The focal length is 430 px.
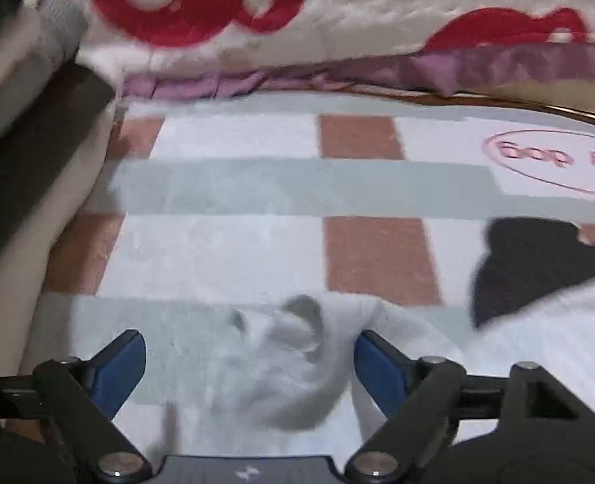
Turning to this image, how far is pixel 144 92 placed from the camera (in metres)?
0.326

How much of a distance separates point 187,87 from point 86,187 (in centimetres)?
15.0

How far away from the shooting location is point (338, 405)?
0.179 meters

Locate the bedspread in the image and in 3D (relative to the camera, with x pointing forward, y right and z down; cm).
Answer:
(241,238), at (24.2, -3.2, -0.2)

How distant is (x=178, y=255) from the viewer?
0.226 m

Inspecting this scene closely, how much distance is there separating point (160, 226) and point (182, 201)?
2.4 centimetres

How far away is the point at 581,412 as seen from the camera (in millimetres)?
72

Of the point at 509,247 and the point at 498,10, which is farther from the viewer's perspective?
the point at 498,10

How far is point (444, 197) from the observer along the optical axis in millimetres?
308

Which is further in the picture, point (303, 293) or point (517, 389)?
point (303, 293)

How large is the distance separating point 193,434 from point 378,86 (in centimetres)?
36.3

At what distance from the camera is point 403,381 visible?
0.337 feet

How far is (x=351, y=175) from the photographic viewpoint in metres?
0.302

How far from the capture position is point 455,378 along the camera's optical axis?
0.307ft

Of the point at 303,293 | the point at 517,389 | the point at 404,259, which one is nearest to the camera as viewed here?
the point at 517,389

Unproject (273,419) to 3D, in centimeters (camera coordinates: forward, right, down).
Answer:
(17.4, -0.9, 7.6)

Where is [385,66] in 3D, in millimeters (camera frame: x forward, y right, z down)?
(414, 93, -178)

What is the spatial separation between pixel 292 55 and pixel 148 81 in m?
0.154
